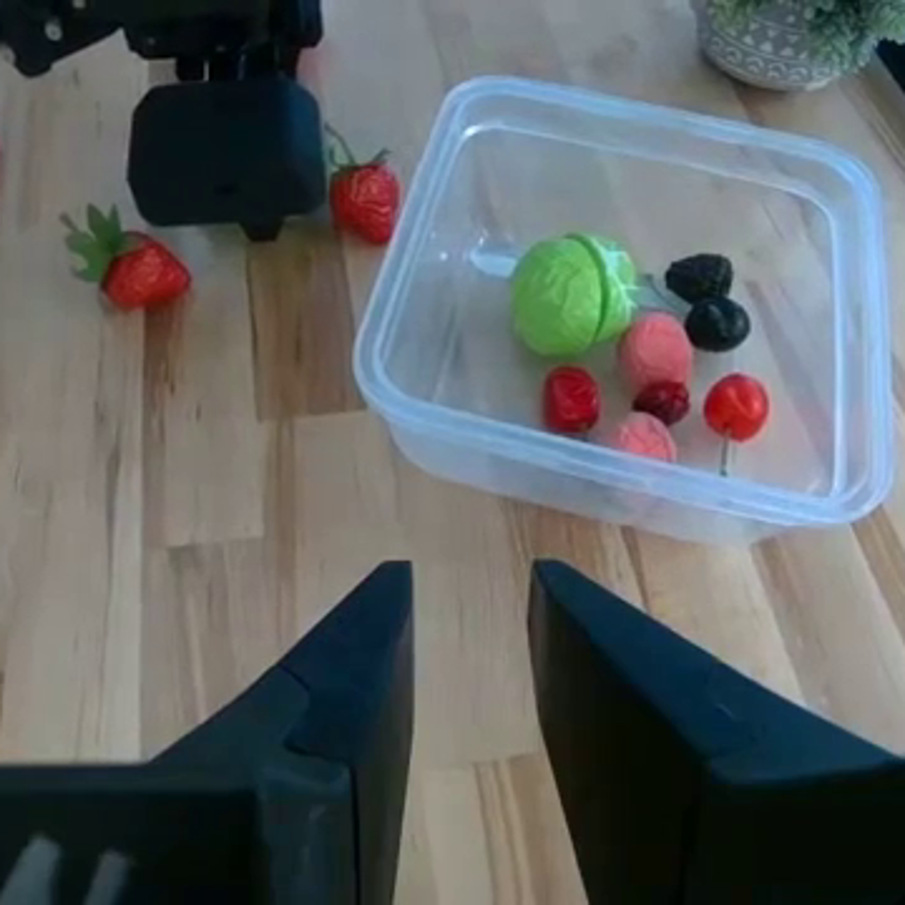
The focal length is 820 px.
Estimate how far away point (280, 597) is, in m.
0.285
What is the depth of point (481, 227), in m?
0.374
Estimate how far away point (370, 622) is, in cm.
8.4
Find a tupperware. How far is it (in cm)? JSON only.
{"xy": [629, 318], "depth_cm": 32.2}
